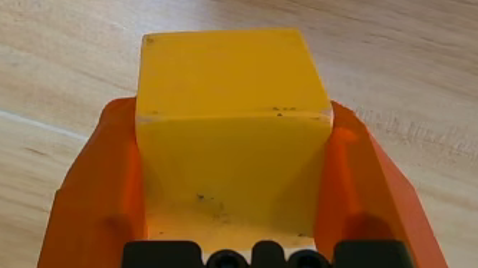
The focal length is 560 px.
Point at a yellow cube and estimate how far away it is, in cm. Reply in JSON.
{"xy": [234, 108], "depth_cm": 12.1}
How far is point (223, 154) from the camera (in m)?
0.12
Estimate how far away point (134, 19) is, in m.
0.22
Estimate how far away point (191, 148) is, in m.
0.12
